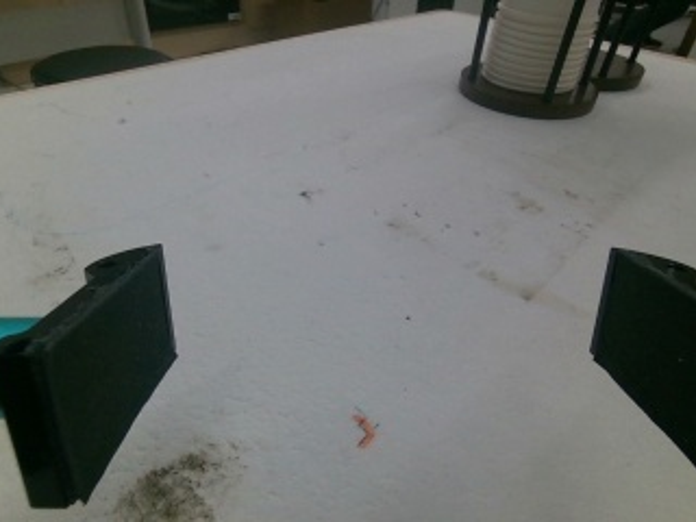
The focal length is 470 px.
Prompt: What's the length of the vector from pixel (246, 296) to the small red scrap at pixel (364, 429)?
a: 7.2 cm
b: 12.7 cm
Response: a: 7.2 cm

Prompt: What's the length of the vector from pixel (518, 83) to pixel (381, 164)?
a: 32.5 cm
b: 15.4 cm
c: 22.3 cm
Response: b: 15.4 cm

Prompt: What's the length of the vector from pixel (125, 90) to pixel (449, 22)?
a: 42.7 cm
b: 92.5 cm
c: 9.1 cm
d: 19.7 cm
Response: a: 42.7 cm

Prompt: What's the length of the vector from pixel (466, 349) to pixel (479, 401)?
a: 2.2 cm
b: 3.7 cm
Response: a: 2.2 cm

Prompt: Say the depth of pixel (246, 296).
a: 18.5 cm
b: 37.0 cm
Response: a: 18.5 cm

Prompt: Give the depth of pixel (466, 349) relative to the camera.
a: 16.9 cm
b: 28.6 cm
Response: a: 16.9 cm

